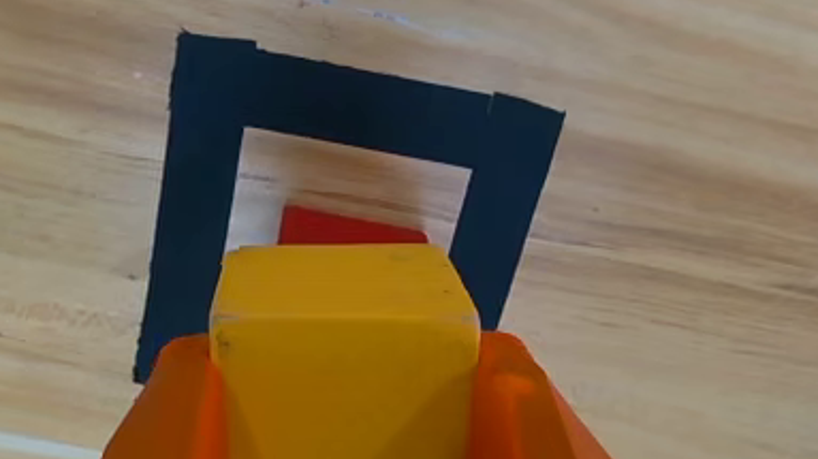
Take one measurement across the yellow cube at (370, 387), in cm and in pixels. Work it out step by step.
Real span ~ 3.8 cm
Edges: (225, 387), (468, 387)
Span in the image = 468 - 225 = 243 px
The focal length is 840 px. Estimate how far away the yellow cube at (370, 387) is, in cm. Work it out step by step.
Depth = focal length * real span / span in the image = 840 * 3.8 / 243 = 13.1 cm
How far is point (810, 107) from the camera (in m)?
0.217
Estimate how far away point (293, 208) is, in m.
0.232
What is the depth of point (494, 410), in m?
0.122
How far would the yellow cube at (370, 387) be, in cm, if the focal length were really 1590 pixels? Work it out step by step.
Depth = focal length * real span / span in the image = 1590 * 3.8 / 243 = 24.9 cm
